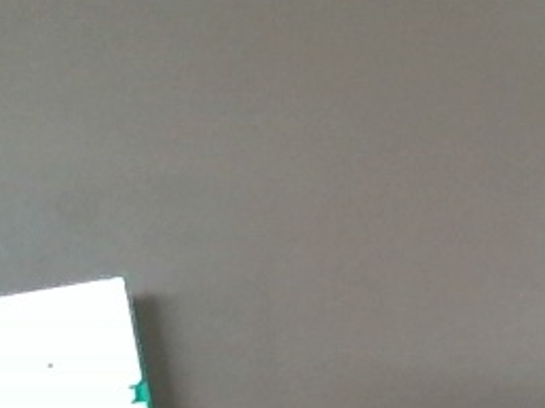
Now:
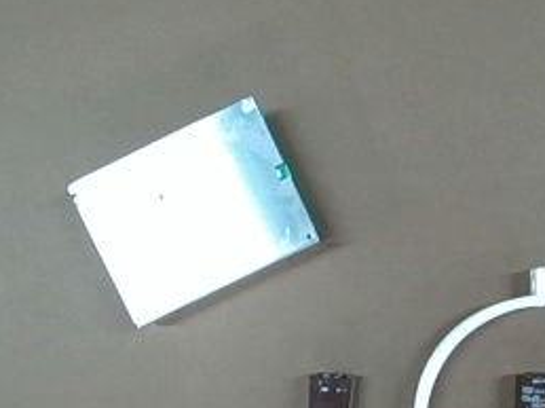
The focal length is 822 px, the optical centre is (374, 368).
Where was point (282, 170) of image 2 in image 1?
[138, 390]
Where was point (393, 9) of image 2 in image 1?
[346, 209]
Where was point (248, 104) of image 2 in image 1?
[114, 286]
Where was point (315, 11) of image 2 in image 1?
[243, 182]
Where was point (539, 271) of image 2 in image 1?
out of view
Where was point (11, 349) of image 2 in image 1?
out of view
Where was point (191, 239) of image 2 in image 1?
out of view
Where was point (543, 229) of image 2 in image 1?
out of view
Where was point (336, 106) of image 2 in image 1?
[239, 311]
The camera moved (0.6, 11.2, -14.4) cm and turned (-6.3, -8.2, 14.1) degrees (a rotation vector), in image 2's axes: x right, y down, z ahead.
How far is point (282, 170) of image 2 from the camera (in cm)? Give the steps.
In image 1: (138, 390)
Lens distortion: small
With the camera's turn undone = (138, 390) rotated by (6.3, 8.2, -14.1) degrees = (261, 342)
Parallax in y = 342 - 170 = 172 px
Pixels from centre = 342 - 368 = -26 px
Depth = (focal length · move down - pixels from centre · move ahead) / parallax = (822 · 11.2 - (-26) · (-14.4)) / 172 = (9206.4 - 374.4) / 172 = 8832 / 172 = 51.3 cm
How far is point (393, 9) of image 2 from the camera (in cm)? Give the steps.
In image 1: (346, 209)
Lens distortion: small
With the camera's turn undone = (346, 209) rotated by (6.3, 8.2, -14.1) degrees = (413, 111)
Parallax in y = 111 - 9 = 102 px
Pixels from centre = 111 - 368 = -257 px
Depth = (focal length · move down - pixels from centre · move ahead) / parallax = (822 · 11.2 - (-257) · (-14.4)) / 102 = (9206.4 - 3700.8) / 102 = 5505.6 / 102 = 54.0 cm
